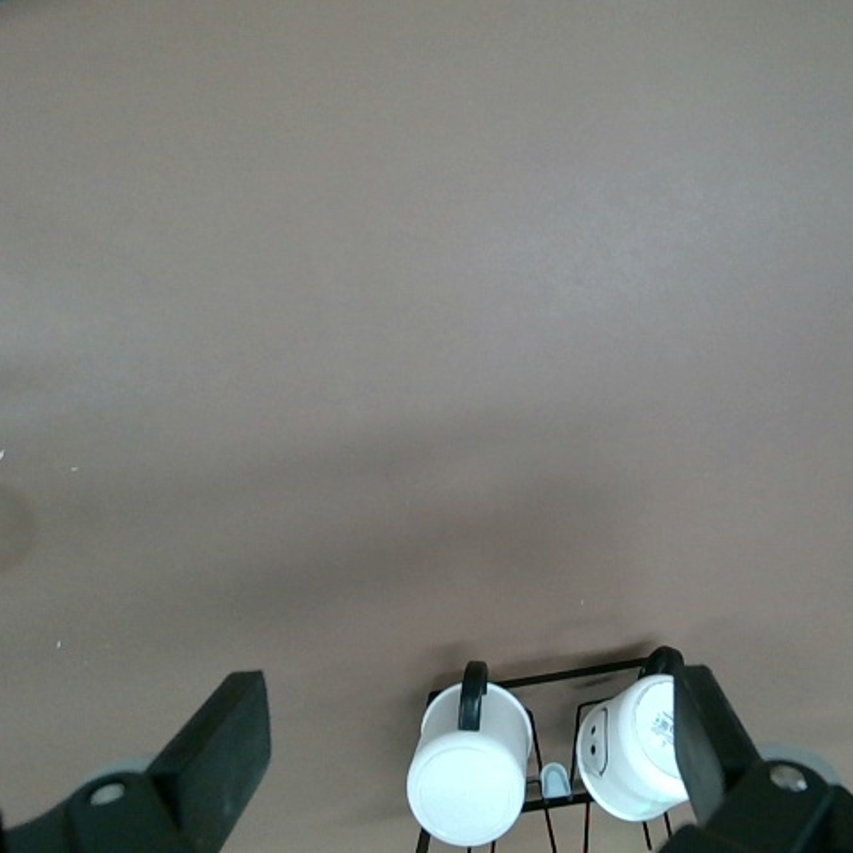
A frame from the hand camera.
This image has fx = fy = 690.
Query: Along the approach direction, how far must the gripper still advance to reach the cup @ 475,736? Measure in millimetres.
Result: 326 mm
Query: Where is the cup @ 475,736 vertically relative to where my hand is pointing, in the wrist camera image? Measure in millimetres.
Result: 209 mm down
